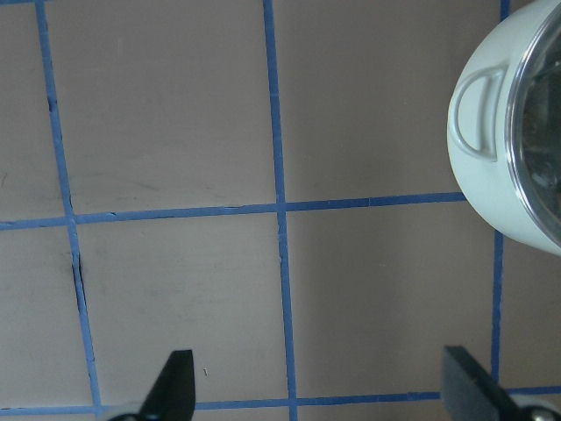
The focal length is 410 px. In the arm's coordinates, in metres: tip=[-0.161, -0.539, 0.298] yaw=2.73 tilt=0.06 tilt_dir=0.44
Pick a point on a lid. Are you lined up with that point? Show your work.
Lid: pixel (532, 133)
Spot straight below the gripper: (303, 224)
Offset right in the image: about 0.225 m
Offset up in the image: about 0.096 m
Image right, in the arm's axes = (cos(yaw), sin(yaw)) = (cos(2.73), sin(2.73)) = (-0.916, 0.400)
Image up, in the arm's axes = (-sin(yaw), cos(yaw)) = (-0.400, -0.916)
Move = offset right * image right + offset up * image up = 0.225 * (-0.916, 0.400) + 0.096 * (-0.400, -0.916) = (-0.244, 0.002) m
New position = tip + move = (-0.161, -0.539) + (-0.244, 0.002) = (-0.405, -0.537) m
Length of the move = sqrt((-0.244)^2 + 0.002^2) = 0.244 m
Lined up (within 0.02 m)? 0.244 >= 0.02, so no
